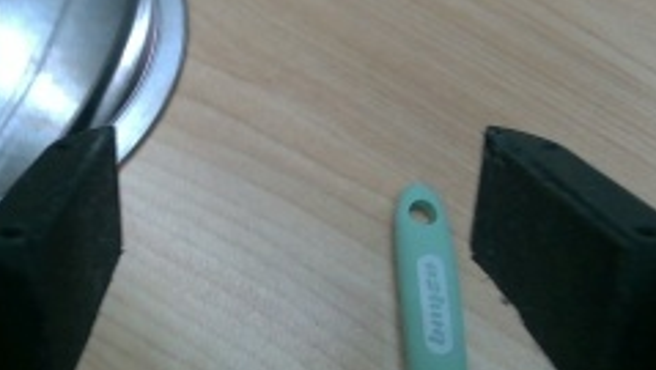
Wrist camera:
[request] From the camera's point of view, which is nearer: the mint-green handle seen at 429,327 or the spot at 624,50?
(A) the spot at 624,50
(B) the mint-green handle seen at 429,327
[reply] B
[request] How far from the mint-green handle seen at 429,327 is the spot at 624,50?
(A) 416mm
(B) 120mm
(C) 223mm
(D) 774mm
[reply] B
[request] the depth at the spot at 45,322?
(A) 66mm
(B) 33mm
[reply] A
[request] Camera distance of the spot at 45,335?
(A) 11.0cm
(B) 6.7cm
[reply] B
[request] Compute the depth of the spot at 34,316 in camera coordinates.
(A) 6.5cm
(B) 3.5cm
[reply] A
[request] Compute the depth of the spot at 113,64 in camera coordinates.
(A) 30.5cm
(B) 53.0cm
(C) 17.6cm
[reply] C
